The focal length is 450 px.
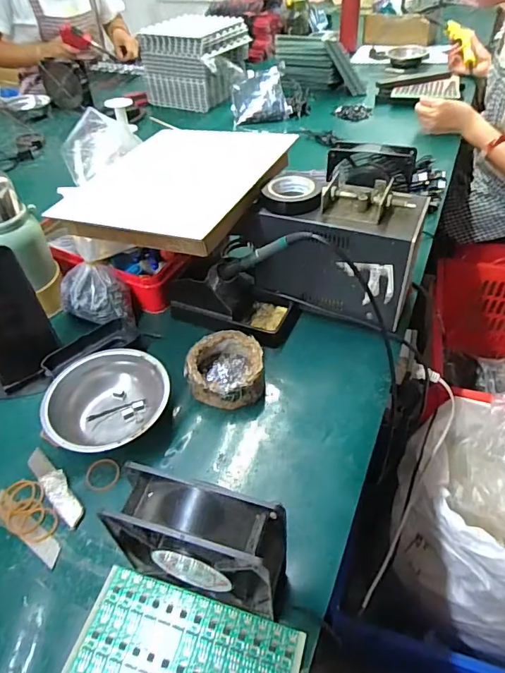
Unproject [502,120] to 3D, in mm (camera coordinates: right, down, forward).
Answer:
(528, -455, 951)

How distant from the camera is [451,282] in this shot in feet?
4.07

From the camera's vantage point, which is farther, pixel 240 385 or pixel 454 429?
pixel 454 429

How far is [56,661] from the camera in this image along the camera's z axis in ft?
1.09

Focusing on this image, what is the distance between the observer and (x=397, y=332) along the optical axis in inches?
21.84

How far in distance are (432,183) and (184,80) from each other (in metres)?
0.75

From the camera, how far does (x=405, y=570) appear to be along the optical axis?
2.497ft

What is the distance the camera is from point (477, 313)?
1273 mm

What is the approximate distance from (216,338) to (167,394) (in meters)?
0.09

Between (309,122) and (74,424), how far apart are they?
98.8cm

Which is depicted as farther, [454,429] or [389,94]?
[389,94]

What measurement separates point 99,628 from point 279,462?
0.20 m

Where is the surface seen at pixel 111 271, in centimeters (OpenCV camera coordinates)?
(-18.1, -8.4, 58.0)

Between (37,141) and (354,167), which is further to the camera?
(37,141)

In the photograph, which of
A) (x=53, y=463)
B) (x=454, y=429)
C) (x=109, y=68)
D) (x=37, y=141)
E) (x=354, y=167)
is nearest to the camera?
(x=53, y=463)

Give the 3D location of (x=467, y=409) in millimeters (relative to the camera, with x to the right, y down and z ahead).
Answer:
(403, 137, 846)

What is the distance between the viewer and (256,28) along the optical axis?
5.145ft

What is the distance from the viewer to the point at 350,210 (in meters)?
0.51

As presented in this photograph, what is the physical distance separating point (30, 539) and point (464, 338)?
1229 mm

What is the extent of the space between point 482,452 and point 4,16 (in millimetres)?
1876

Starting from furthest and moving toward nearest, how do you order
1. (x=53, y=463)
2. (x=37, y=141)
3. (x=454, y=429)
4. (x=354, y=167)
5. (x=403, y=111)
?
(x=403, y=111) → (x=37, y=141) → (x=454, y=429) → (x=354, y=167) → (x=53, y=463)

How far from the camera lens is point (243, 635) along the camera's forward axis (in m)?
0.34

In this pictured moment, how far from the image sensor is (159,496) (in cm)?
32.0
